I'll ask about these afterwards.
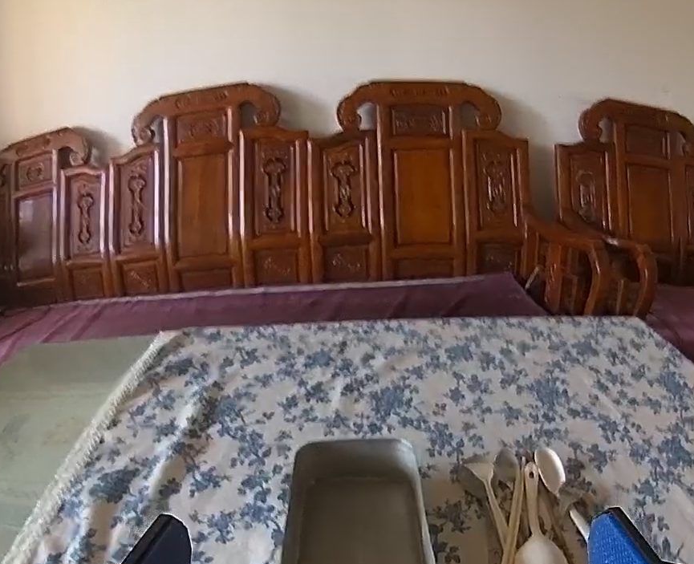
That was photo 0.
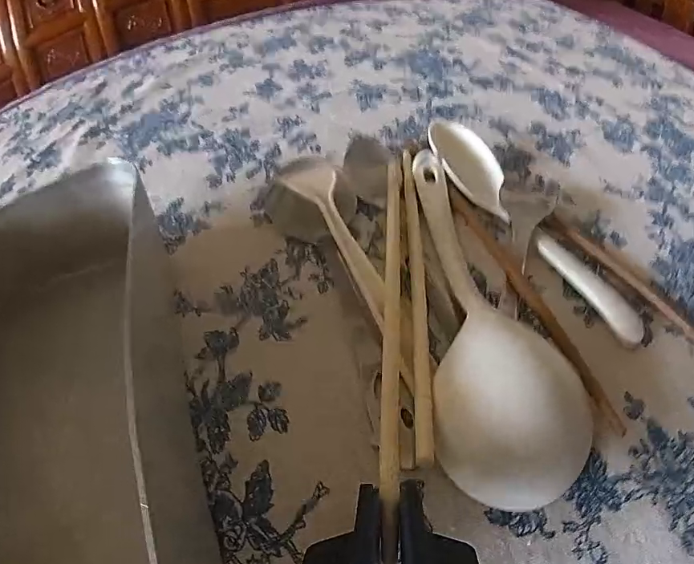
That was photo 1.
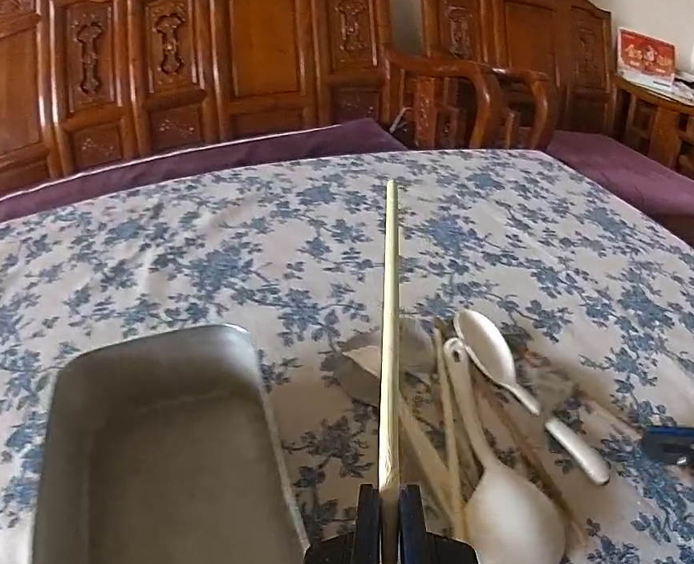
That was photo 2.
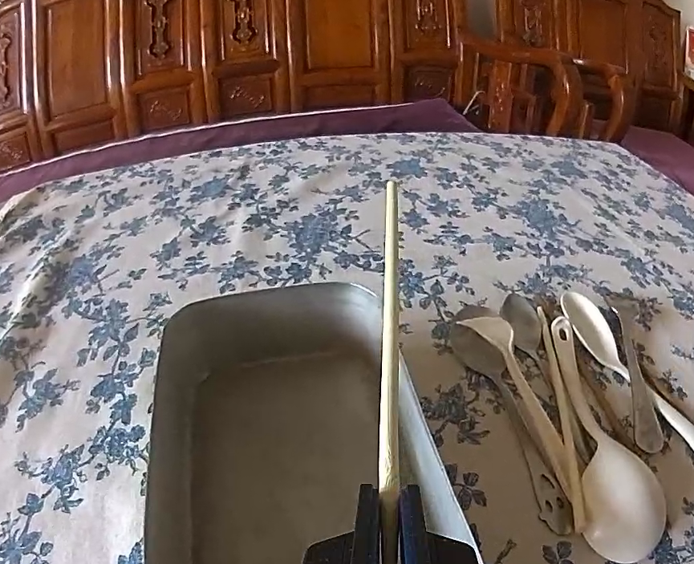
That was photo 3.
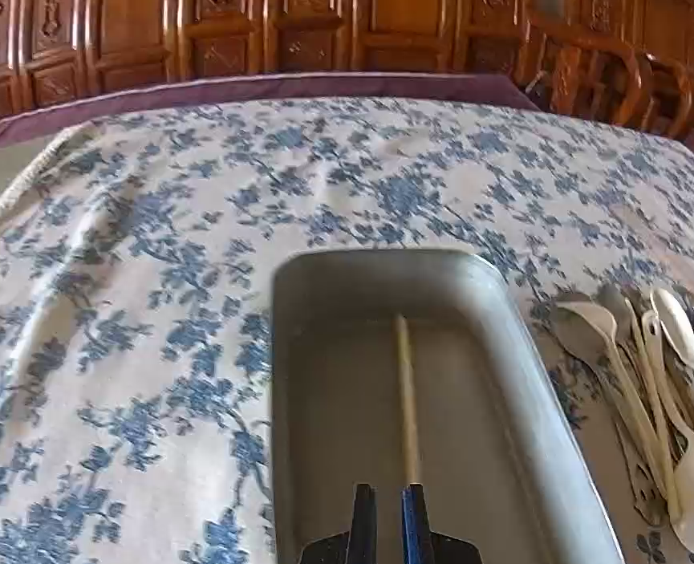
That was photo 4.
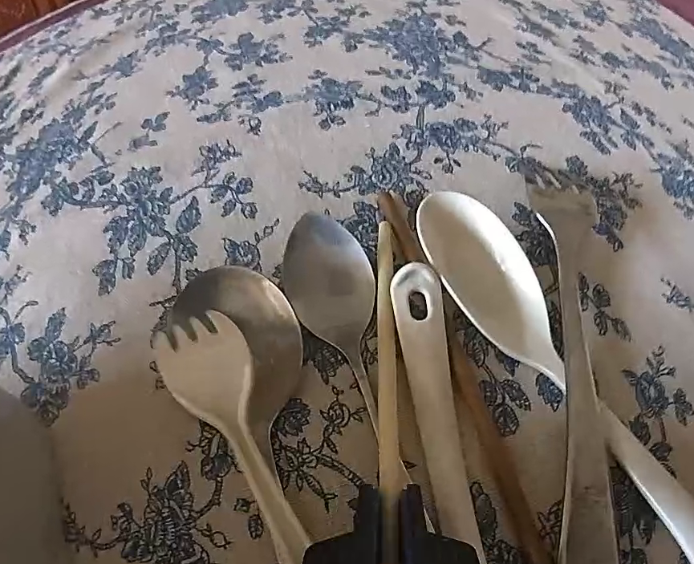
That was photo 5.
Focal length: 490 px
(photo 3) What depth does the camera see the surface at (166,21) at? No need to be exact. Approx. 4 ft.
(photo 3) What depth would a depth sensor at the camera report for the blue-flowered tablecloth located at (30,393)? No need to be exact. Approx. 1 ft.
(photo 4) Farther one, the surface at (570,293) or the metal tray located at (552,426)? The surface at (570,293).
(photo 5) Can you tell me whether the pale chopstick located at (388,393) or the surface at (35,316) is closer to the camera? The pale chopstick located at (388,393).
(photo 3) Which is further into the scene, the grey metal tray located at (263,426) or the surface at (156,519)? The grey metal tray located at (263,426).
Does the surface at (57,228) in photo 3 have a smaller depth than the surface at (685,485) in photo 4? No.
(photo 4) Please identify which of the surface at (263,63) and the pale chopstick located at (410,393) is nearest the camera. The pale chopstick located at (410,393).
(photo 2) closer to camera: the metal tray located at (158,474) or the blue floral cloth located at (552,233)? The metal tray.
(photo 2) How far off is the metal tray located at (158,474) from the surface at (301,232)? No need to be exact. Approx. 1 ft.
